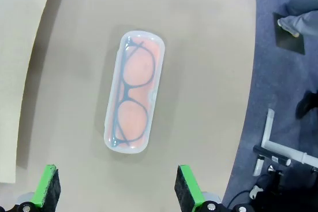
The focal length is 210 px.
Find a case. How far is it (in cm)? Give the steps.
Position in the image: (134, 91)
Opposite edges: (122, 153), (144, 31)
Apparent span = sqrt((144 - 122)**2 + (153 - 31)**2) = 124 px
Actual span ~ 17.8 cm
Distance from the camera = focal length * actual span / apparent span = 210 * 17.8 / 124 = 30.1 cm
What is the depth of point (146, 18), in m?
0.281
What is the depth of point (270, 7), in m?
1.166
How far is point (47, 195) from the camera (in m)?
0.106
